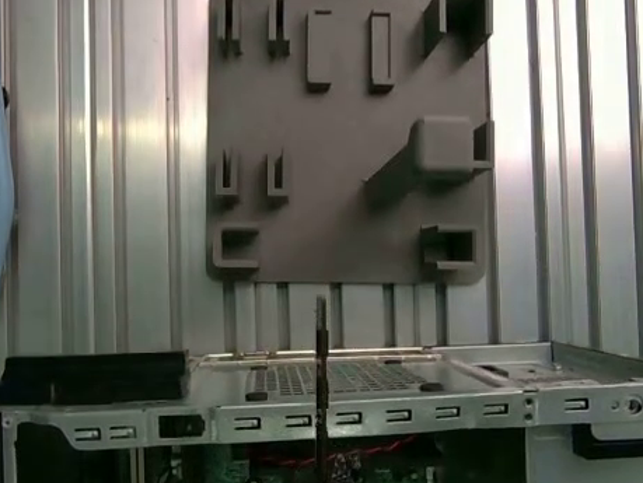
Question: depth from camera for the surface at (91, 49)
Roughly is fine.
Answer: 41 centimetres

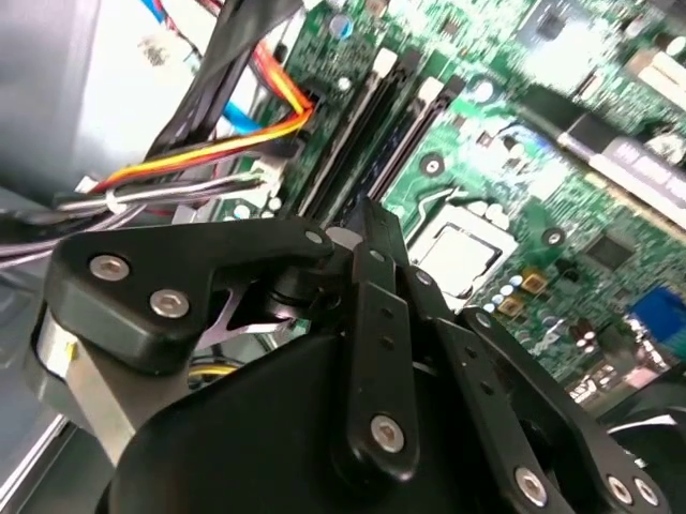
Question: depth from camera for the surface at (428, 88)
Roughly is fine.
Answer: 16 centimetres

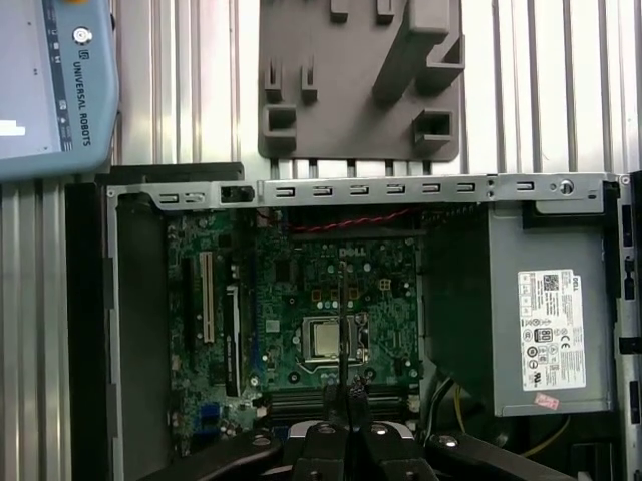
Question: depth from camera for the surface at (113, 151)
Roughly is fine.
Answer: 40 centimetres

